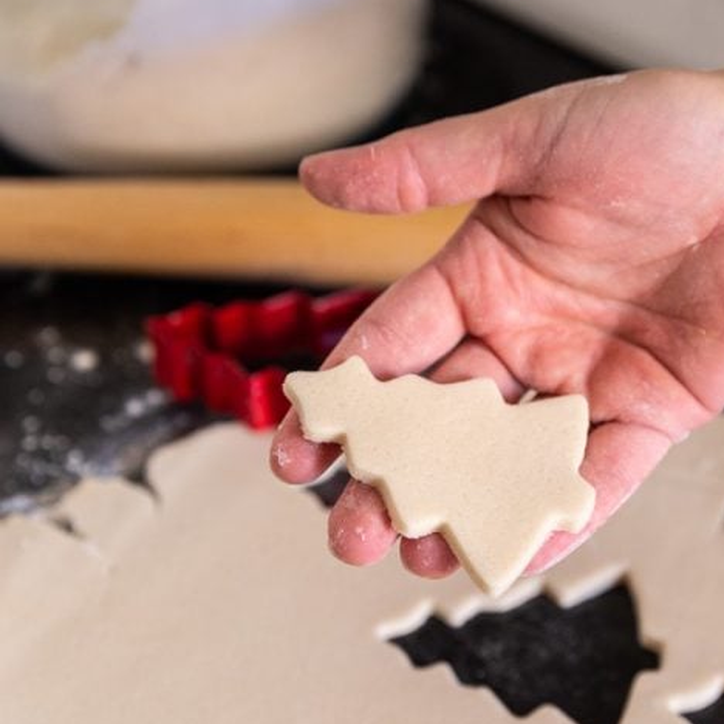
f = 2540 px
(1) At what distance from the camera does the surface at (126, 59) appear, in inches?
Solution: The surface at (126, 59) sits about 31.1 inches away.
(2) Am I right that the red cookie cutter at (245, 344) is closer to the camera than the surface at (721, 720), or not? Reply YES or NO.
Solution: NO
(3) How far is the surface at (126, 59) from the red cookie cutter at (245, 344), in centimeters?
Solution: Close to 9.7 centimeters.
